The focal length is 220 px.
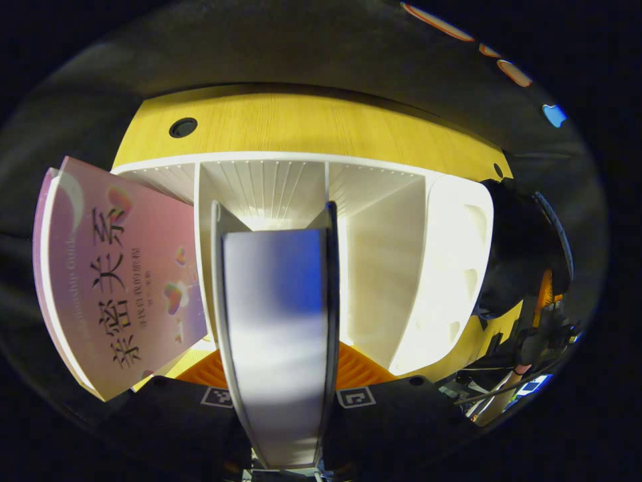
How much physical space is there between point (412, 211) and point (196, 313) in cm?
24.3

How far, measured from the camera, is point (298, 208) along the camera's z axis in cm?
23.9

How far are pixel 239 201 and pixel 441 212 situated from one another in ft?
0.630

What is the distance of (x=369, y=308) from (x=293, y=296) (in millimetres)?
225

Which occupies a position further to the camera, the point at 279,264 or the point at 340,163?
the point at 340,163

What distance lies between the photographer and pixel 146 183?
4.35 inches

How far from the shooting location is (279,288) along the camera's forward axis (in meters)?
0.064

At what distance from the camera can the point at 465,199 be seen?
0.594ft

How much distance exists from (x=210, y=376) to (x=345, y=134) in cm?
44.3

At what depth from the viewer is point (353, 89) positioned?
0.354m

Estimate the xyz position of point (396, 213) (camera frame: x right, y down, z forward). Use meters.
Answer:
(0.077, -0.031, 0.206)

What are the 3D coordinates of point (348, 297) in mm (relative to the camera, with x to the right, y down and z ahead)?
(46, 101, 327)

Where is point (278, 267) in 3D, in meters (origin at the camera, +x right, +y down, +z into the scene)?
(-0.013, 0.009, 0.065)

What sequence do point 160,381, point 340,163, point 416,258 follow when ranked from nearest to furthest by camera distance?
point 160,381
point 340,163
point 416,258

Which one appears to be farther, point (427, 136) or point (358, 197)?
point (427, 136)

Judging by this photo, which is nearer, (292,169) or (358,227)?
(292,169)

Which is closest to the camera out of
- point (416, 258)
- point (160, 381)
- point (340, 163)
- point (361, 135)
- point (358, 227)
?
point (160, 381)

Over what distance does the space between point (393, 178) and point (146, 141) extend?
43.6 centimetres

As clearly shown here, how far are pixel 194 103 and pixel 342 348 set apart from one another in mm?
505

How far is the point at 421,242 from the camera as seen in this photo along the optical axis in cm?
16.9

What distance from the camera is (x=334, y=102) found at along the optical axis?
368mm

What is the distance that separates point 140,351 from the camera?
0.278 ft

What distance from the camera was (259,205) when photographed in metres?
0.220
